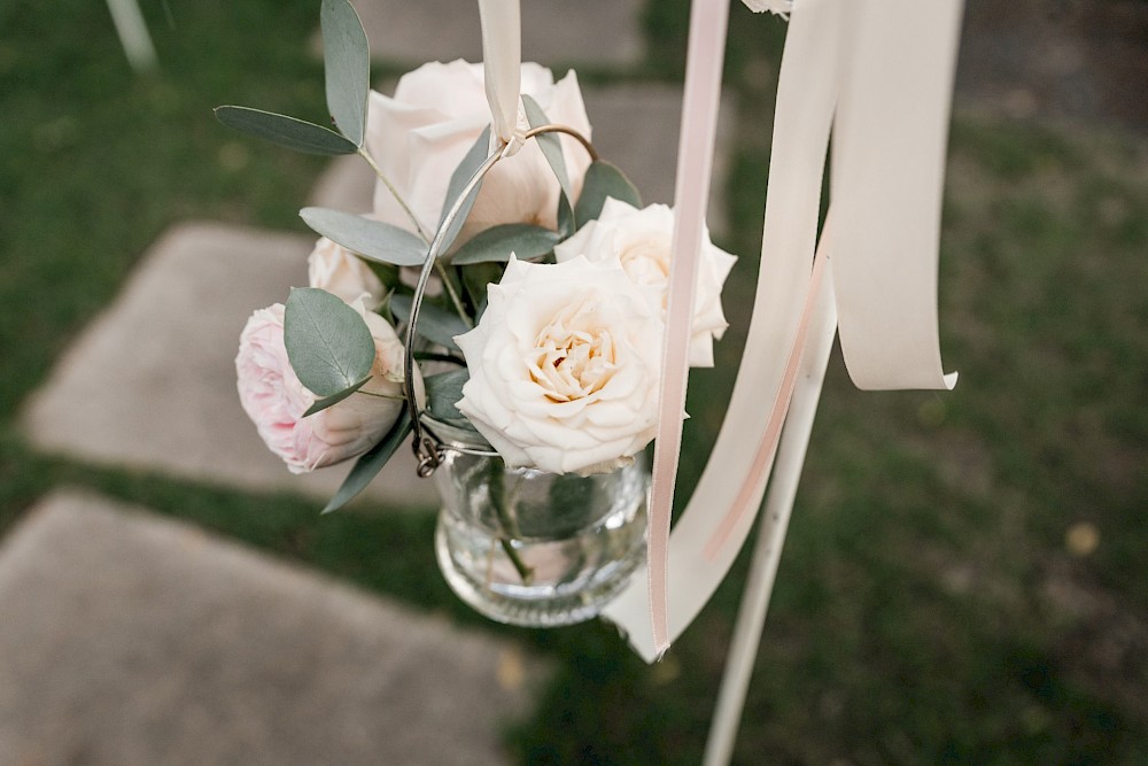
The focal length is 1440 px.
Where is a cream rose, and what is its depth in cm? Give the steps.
Location: (451, 131)
Opposite edges: (366, 140), (584, 152)
Apparent span = √((584 − 366)² + (152 − 140)²) = 218 px
Actual span ≈ 7.5 cm
Distance from the camera = focal length × actual span / apparent span = 1440 × 7.5 / 218 = 49.5 cm
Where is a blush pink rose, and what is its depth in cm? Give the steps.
Location: (293, 397)
Opposite edges: (235, 370), (396, 418)
Apparent span = √((396 − 235)² + (418 − 370)²) = 168 px
Actual span ≈ 5.6 cm
Distance from the camera = focal length × actual span / apparent span = 1440 × 5.6 / 168 = 48.0 cm
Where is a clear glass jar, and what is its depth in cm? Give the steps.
Location: (537, 538)
Opposite edges: (436, 533), (643, 542)
Apparent span = √((643 − 436)² + (542 − 533)²) = 207 px
Actual span ≈ 8.5 cm
Distance from the camera = focal length × actual span / apparent span = 1440 × 8.5 / 207 = 59.1 cm
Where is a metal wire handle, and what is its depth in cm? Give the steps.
Location: (420, 431)
Opposite edges: (417, 472), (527, 131)
Apparent span = √((527 − 417)² + (472 − 131)²) = 358 px
Actual span ≈ 12.0 cm
Distance from the camera = focal length × actual span / apparent span = 1440 × 12.0 / 358 = 48.3 cm
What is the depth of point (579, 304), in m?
0.46
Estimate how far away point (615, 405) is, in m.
0.45
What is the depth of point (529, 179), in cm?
50.1
